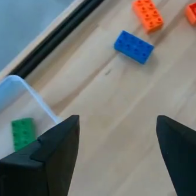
### Report the green block at pixel (22, 133)'s offset above or below the gripper's aim line in the tool frame. (in centimetres)
down 11.7 cm

### Advance the TCP 7.1 cm along its approach direction: would it remain short of the green block at pixel (22, 133)? Yes or no?
yes

### I need to line up with the green block at pixel (22, 133). How far sideways (centimetres)?
left 14.7 cm

